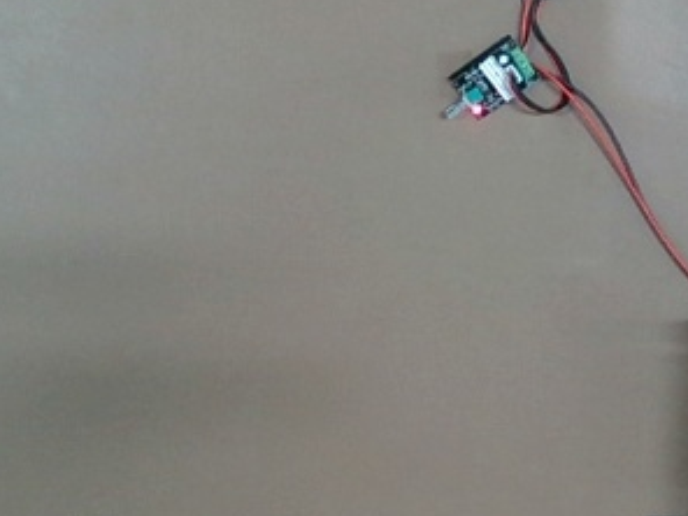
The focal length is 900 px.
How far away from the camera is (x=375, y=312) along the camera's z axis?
2.017 feet

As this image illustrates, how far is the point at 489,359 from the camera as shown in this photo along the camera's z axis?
0.611 metres

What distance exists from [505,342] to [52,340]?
308 millimetres

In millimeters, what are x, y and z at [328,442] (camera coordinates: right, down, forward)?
(-9, 126, 630)

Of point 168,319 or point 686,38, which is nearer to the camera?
point 686,38

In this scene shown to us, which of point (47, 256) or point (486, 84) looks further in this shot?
point (47, 256)

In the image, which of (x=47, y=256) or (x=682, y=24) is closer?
(x=682, y=24)

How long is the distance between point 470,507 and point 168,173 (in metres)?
0.307

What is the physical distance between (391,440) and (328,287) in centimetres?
11.4

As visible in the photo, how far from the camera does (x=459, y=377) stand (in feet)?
2.018

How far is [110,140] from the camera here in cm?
61.7

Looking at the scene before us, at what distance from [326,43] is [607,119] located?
0.194m

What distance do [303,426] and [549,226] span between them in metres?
0.216

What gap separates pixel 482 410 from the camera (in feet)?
2.023

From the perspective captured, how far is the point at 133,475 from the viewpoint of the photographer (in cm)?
64.6

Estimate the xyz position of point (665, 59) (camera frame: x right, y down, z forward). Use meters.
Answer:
(0.214, -0.132, 0.573)

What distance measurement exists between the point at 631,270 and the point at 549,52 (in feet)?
0.515

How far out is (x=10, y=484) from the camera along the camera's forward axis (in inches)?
25.78

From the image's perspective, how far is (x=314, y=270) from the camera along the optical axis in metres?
0.615

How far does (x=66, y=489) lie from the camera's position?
651mm

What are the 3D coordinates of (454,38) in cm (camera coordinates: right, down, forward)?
(7.3, -14.5, 58.5)
